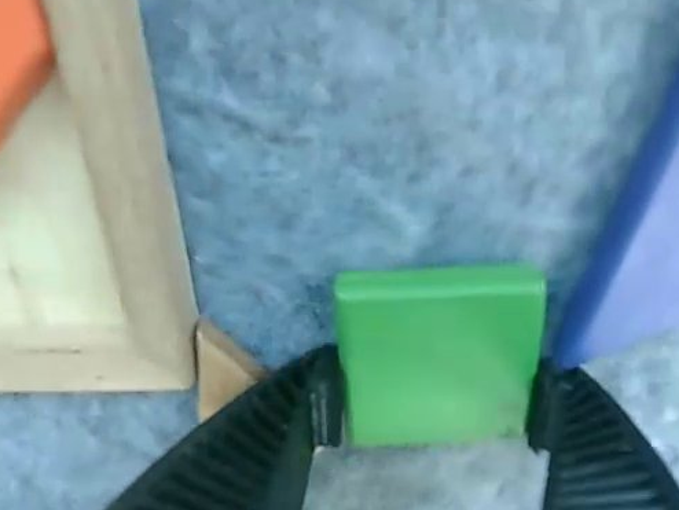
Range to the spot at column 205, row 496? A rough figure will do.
about 9 cm

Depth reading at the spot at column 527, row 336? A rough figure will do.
about 10 cm

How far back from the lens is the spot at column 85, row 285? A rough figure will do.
about 11 cm

